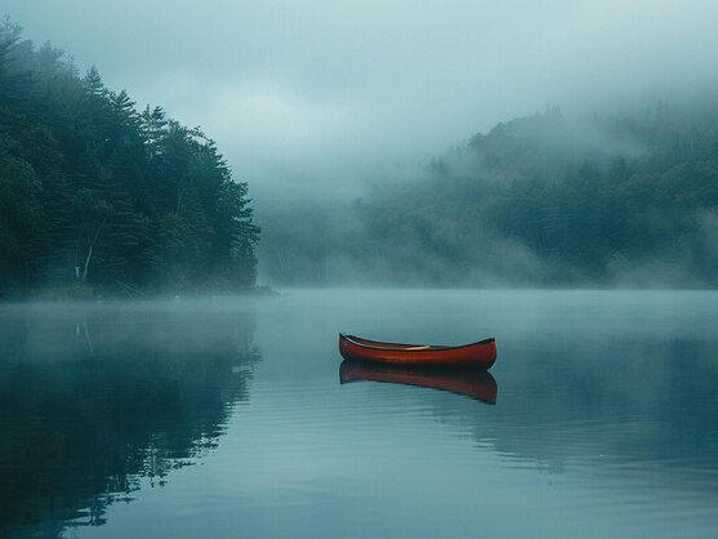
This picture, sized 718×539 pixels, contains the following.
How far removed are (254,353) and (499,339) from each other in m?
18.7

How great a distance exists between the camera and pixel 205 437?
23.0 metres

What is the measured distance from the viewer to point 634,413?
27315 mm

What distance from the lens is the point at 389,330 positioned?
65206 millimetres

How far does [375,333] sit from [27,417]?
1507 inches

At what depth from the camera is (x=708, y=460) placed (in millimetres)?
20295

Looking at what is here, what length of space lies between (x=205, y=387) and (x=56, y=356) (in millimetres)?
14607

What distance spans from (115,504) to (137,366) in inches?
950

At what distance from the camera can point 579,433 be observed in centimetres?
2364

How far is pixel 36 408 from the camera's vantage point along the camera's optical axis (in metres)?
27.4

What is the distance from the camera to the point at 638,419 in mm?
26094

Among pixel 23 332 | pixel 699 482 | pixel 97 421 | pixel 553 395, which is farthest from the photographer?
pixel 23 332

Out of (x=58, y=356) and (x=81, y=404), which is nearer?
(x=81, y=404)

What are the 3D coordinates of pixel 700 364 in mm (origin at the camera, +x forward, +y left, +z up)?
(41559, -17171, -4763)

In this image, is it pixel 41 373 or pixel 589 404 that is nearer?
pixel 589 404

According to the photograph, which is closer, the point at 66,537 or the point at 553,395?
the point at 66,537

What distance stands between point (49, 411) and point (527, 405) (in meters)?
16.1

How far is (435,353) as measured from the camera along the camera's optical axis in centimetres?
3846

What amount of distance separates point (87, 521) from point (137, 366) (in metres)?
25.1

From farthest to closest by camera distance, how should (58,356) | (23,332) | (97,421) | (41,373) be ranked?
(23,332)
(58,356)
(41,373)
(97,421)

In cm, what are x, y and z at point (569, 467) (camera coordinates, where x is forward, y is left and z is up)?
(1941, -494, -465)

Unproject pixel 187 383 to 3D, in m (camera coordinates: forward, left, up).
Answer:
(34.14, 7.11, -4.73)

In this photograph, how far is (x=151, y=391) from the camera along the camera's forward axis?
31.8 metres
